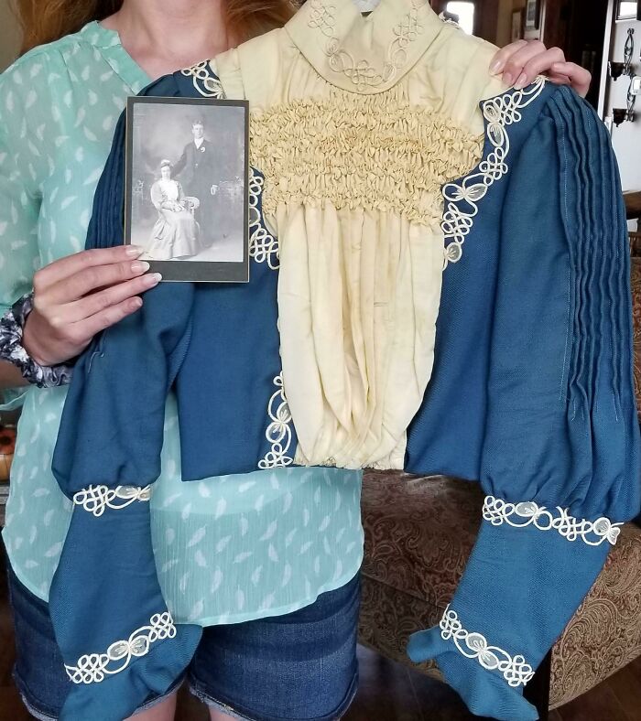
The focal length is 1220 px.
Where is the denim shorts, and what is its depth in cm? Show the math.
Position in the image: (223, 661)
Edges: (17, 659), (355, 661)
Apparent size = √((355 - 17)² + (661 - 659)²) = 338 px
Real size ≈ 35.2 cm
Distance from the camera = focal length · real size / apparent size = 1220 · 35.2 / 338 = 127.1 cm
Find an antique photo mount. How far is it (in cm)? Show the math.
Position in the image: (143, 197)
Edges: (172, 98), (207, 281)
Apparent size = √((207 - 172)² + (281 - 98)²) = 186 px
Real size ≈ 16.8 cm
Distance from the camera = focal length · real size / apparent size = 1220 · 16.8 / 186 = 110.2 cm
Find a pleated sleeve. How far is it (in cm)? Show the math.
Position in the image: (546, 413)
Edges: (509, 715), (587, 106)
Apparent size = √((587 - 509)² + (715 - 106)²) = 614 px
Real size ≈ 55.6 cm
Distance from the camera = focal length · real size / apparent size = 1220 · 55.6 / 614 = 110.5 cm
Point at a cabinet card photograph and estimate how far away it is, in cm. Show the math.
Position in the image: (189, 187)
Edges: (179, 99), (200, 280)
Apparent size = √((200 - 179)² + (280 - 99)²) = 182 px
Real size ≈ 16.4 cm
Distance from the camera = focal length · real size / apparent size = 1220 · 16.4 / 182 = 109.9 cm
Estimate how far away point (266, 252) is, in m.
1.158
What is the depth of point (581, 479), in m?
1.072
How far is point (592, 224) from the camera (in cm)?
110.5
